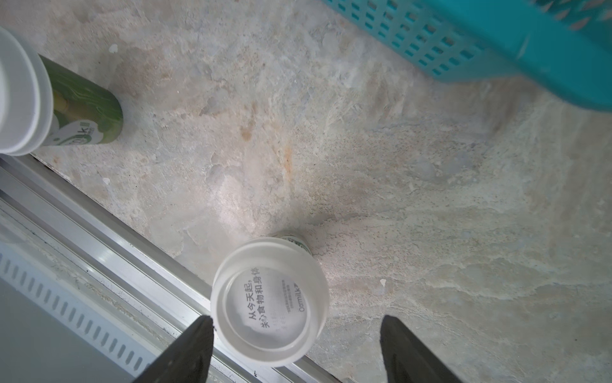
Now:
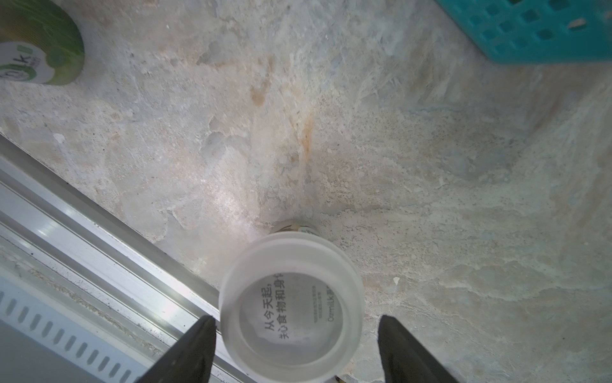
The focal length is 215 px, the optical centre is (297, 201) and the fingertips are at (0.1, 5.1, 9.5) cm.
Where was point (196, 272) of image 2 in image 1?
[207, 281]
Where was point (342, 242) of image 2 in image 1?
[328, 248]
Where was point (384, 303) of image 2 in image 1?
[374, 304]
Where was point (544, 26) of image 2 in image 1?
[462, 48]
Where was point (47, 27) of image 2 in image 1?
[99, 106]
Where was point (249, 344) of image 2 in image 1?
[233, 328]
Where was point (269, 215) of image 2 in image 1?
[263, 229]
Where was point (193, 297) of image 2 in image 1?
[206, 303]
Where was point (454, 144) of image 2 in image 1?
[418, 153]
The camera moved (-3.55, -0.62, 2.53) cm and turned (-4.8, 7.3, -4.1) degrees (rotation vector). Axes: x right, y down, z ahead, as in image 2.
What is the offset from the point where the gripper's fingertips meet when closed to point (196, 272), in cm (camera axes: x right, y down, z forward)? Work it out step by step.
In image 1: (207, 281)
Lens distortion: small
Corrected for the turn = (207, 281) rotated by (4.8, -7.3, 4.1) degrees = (171, 258)
Disparity in x = 171 − 196 = -25 px
Pixels from centre = 171 − 297 = -126 px
Depth = (focal length × move right − pixels from centre × move ahead) / disparity = (215 × (-3.55) − (-126) × 2.53) / (-25) = (-763.25 − (-318.78)) / (-25) = -444.47 / (-25) = 17.8 cm
Right of the camera ≈ -8.4 cm
Down from the camera ≈ 5.4 cm
From the fingertips = (right, down, depth) − fingertips = (-8.4, 5.4, 17.8) − (0.1, 5.1, 9.5) = (-8.5, 0.3, 8.3) cm
Would closing now pinch that exact spot? no
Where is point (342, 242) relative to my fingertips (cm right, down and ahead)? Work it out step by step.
In image 1: (328, 248)
Lens distortion: small
Corrected for the turn = (328, 248) rotated by (4.8, -7.3, 4.1) degrees = (297, 230)
Disparity in x = 297 − 342 = -45 px
Pixels from centre = 297 − 297 = 0 px
Depth = (focal length × move right − pixels from centre × move ahead) / disparity = (215 × (-3.55) − 0 × 2.53) / (-45) = (-763.25 − 0) / (-45) = -763.25 / (-45) = 17.0 cm
Right of the camera ≈ 3.6 cm
Down from the camera ≈ 3.0 cm
From the fingertips = (right, down, depth) − fingertips = (3.6, 3.0, 17.0) − (0.1, 5.1, 9.5) = (3.5, -2.1, 7.5) cm
Would closing now pinch that exact spot? no
